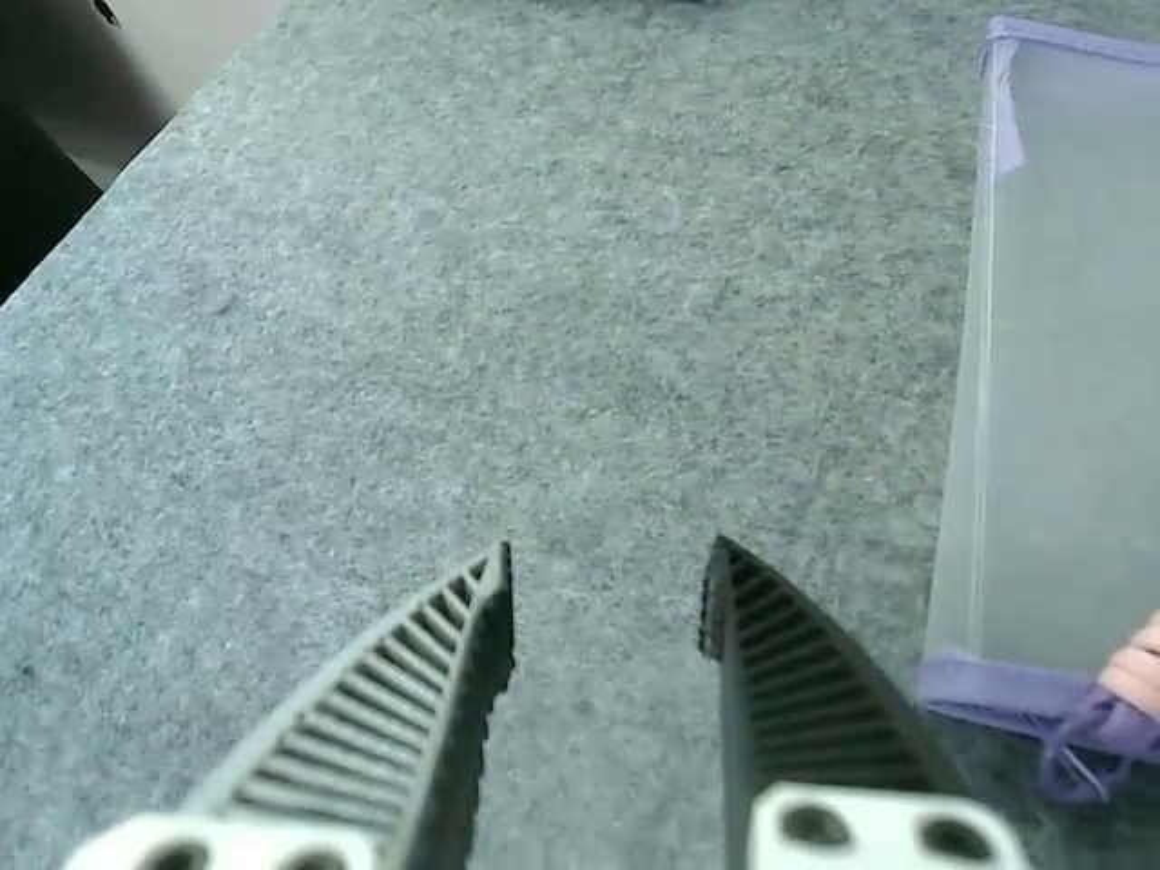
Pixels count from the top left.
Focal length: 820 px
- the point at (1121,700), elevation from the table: 3.4cm
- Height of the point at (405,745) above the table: 14.8cm
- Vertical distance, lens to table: 23.0cm
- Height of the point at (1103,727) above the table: 3.0cm
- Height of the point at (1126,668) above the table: 3.5cm
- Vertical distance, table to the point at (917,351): 0.0cm
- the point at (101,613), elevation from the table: 0.0cm
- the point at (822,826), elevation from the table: 14.3cm
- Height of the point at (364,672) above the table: 14.2cm
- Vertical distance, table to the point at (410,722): 14.6cm
